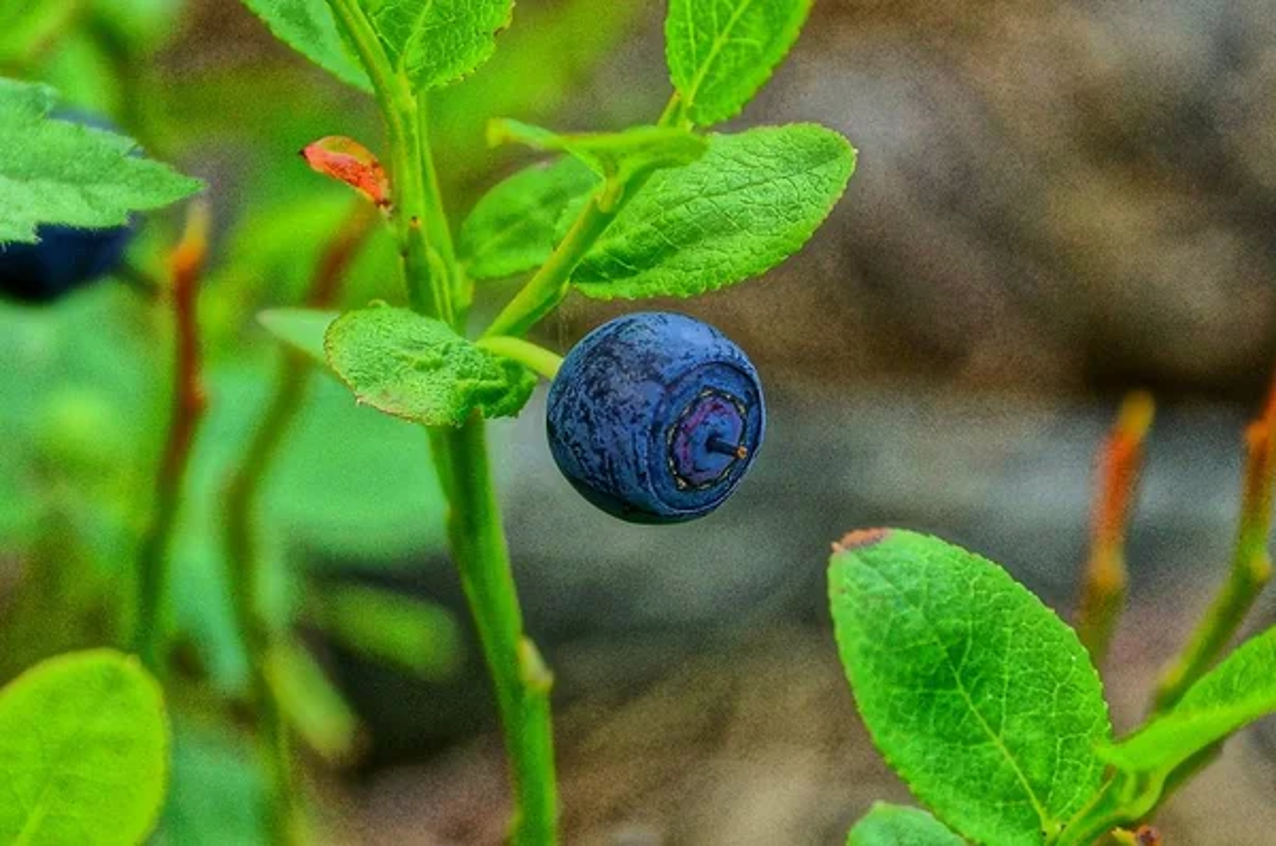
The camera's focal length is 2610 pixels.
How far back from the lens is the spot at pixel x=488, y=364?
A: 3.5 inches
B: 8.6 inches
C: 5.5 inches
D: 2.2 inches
A
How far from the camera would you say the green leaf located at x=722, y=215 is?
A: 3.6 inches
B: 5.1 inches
A
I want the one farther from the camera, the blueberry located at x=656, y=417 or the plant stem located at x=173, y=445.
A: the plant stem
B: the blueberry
A
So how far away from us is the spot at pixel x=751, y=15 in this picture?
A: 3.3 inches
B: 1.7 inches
A
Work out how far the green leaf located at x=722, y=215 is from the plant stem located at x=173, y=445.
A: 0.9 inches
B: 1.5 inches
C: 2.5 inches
B
